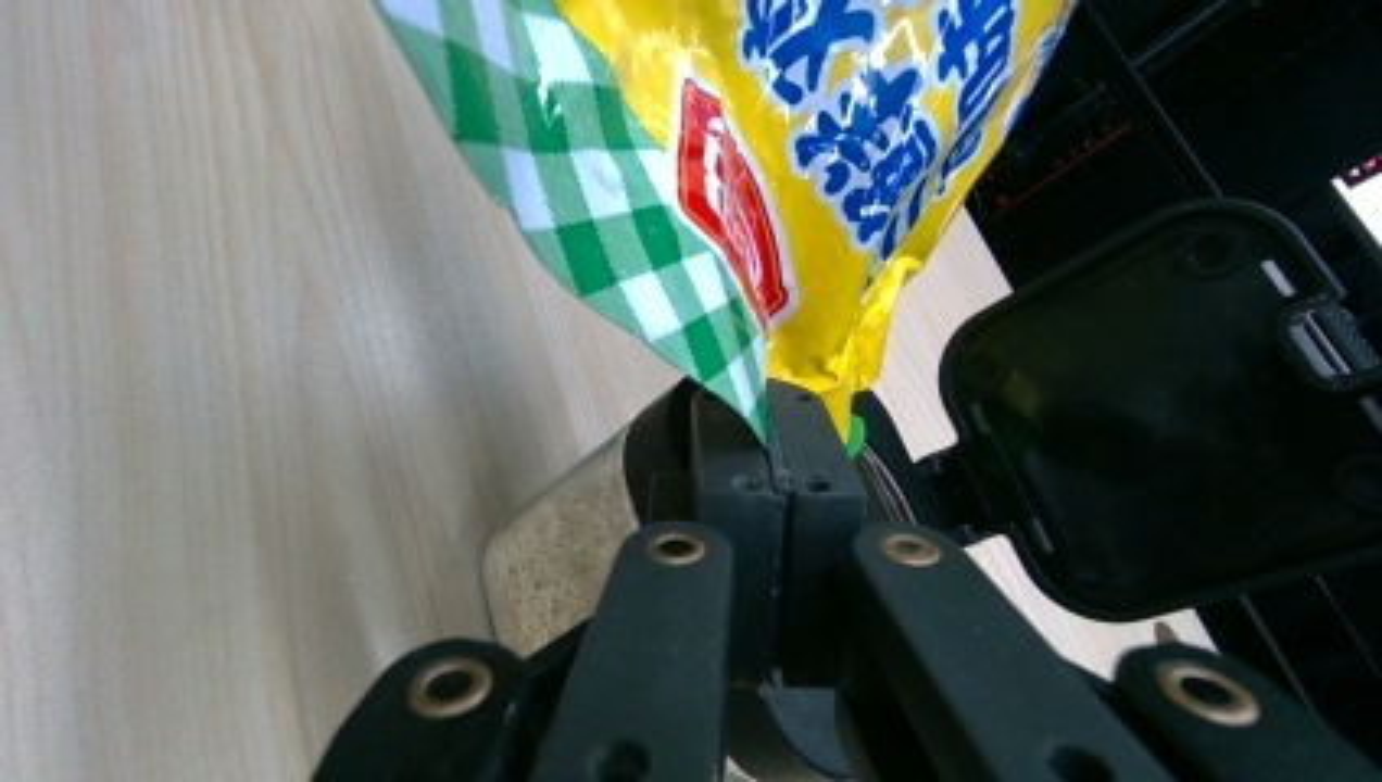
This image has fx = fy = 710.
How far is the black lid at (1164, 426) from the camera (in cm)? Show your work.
Real size ~ 7.5 cm
Edge pixels: (1115, 238), (1210, 597)
Size in pixels = sqrt((1210 - 1115)**2 + (597 - 238)**2) = 371 px
Distance = focal length * real size / size in pixels = 710 * 7.5 / 371 = 14.4 cm
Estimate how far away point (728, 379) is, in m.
0.088
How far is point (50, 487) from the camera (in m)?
0.130
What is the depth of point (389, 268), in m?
0.200
